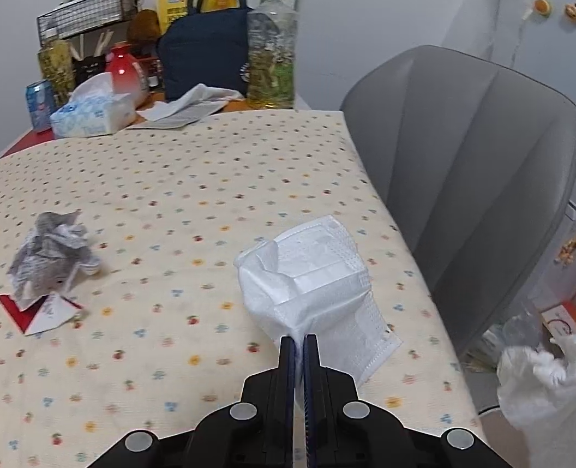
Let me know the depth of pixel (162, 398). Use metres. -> Roughly 0.166 metres
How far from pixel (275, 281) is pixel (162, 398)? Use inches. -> Roughly 4.0 inches
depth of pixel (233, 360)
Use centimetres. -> Roughly 19.0 centimetres
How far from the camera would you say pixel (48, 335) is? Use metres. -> Roughly 0.191 metres
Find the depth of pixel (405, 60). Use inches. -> Roughly 23.1 inches
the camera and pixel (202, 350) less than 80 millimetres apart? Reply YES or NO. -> NO
